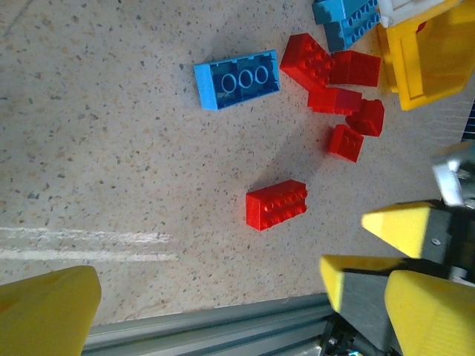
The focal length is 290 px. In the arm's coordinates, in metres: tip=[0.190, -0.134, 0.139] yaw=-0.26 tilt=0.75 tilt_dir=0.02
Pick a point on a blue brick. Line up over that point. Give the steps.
Blue brick: at (228, 81)
Spot straight below the gripper: (110, 188)
Offset right in the image ≈ 0.081 m
Offset up in the image ≈ 0.066 m
Image right, in the arm's axes = (cos(yaw), sin(yaw)) = (cos(-0.26), sin(-0.26)) = (0.966, -0.257)
Image up, in the arm's axes = (-sin(yaw), cos(yaw)) = (0.257, 0.966)
Move = offset right * image right + offset up * image up = 0.081 * (0.966, -0.257) + 0.066 * (0.257, 0.966) = (0.095, 0.043) m
Target = tip + move = (0.190, -0.134) + (0.095, 0.043) = (0.285, -0.091) m
Distance to move = sqrt(0.095^2 + 0.043^2) = 0.104 m
Lined up before the move (within 0.02 m)? 0.104 >= 0.02, so no
